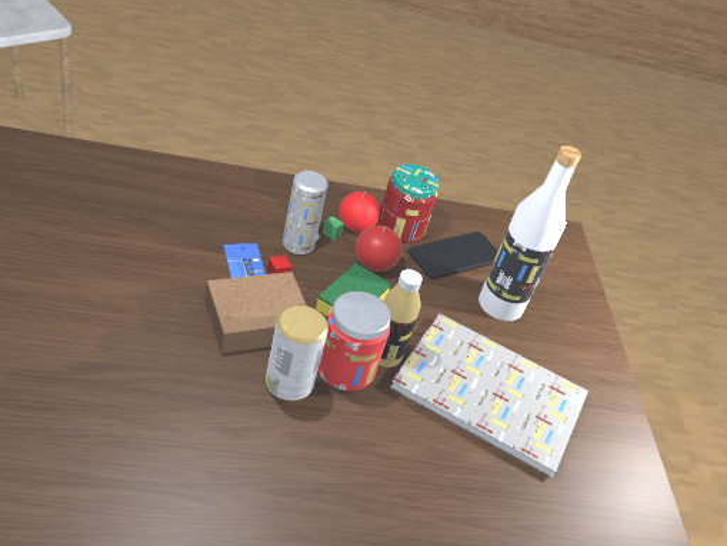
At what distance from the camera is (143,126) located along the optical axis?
2.749 meters

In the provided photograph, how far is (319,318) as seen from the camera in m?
0.999

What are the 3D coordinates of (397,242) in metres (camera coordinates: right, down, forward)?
(0.055, -0.049, 1.244)

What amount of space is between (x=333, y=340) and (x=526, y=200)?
359mm

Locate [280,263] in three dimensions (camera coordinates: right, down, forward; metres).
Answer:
(-0.127, -0.014, 1.203)

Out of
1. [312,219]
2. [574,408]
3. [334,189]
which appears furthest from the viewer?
[334,189]

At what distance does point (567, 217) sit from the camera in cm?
288.1

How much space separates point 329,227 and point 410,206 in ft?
0.458

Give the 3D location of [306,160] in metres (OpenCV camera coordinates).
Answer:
(-0.205, -0.402, 2.802)

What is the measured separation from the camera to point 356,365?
1.037 m

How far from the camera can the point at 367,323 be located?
39.89 inches

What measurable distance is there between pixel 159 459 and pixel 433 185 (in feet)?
2.046

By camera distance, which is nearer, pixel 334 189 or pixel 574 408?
pixel 574 408

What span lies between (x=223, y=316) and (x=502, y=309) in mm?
442

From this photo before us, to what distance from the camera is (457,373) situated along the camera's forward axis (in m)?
1.126

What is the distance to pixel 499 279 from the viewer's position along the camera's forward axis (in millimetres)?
1212

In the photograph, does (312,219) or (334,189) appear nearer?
(312,219)

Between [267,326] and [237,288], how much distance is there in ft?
0.272

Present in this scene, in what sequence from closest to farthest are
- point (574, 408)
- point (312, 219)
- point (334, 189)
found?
point (574, 408) → point (312, 219) → point (334, 189)

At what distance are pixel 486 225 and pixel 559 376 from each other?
0.367m

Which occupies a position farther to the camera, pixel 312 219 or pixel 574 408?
pixel 312 219

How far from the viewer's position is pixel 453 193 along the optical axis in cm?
284.3

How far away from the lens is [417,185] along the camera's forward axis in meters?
1.282
